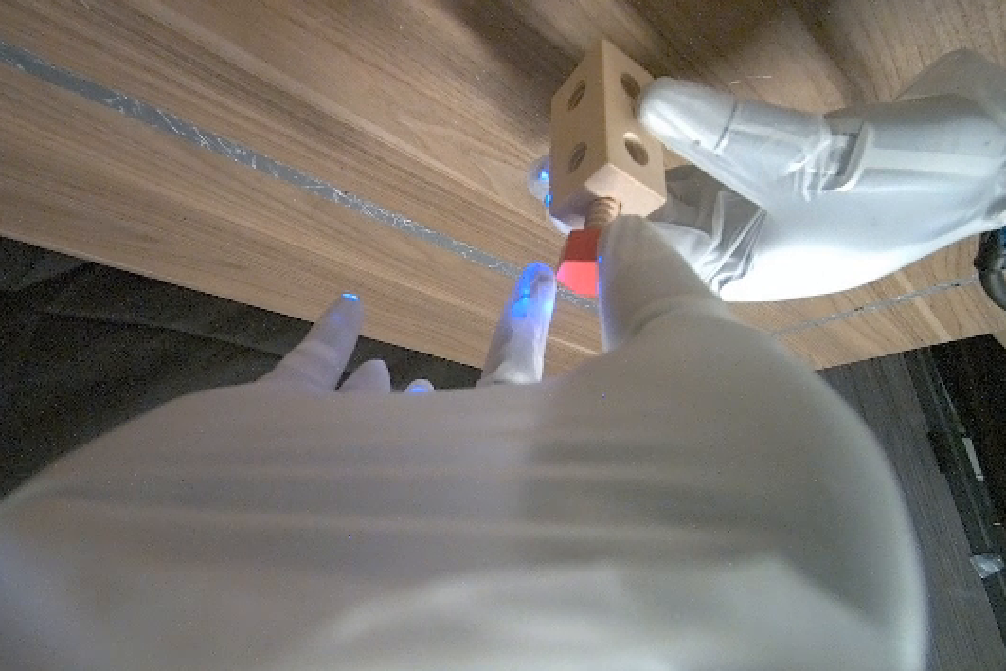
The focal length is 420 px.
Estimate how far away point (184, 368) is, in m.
0.495
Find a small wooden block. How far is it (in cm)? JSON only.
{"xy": [605, 158], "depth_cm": 14.1}
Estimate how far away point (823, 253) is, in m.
0.184
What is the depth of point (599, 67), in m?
0.156
